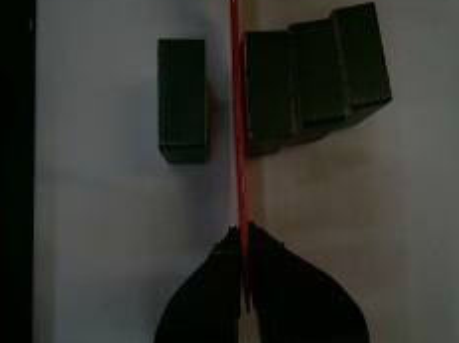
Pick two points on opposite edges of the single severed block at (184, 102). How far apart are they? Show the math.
Physical span ~ 1.8 cm
Edges: (159, 102), (205, 102)
Span in the image = 205 - 159 = 46 px
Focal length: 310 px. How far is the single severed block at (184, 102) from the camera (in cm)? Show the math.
Distance = focal length * physical span / span in the image = 310 * 1.8 / 46 = 12.1 cm
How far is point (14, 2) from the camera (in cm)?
15.0
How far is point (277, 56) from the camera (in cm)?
12.3
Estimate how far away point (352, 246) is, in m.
0.16
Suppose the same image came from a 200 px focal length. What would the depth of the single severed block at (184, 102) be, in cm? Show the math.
Distance = focal length * physical span / span in the image = 200 * 1.8 / 46 = 7.8 cm
